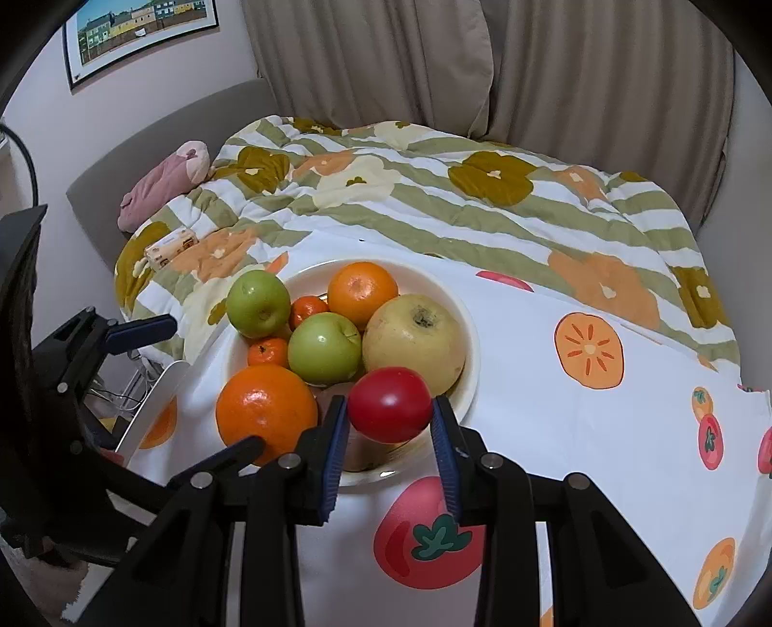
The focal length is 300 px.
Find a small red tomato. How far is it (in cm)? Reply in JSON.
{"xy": [390, 410], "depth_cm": 10.5}
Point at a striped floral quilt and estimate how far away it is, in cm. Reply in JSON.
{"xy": [434, 193], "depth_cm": 71.1}
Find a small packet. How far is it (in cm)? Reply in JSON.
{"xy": [172, 246], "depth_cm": 62.5}
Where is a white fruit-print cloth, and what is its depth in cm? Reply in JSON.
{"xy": [603, 434], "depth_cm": 17.9}
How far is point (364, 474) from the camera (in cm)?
15.7
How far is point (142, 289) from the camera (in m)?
0.60
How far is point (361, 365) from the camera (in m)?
0.21
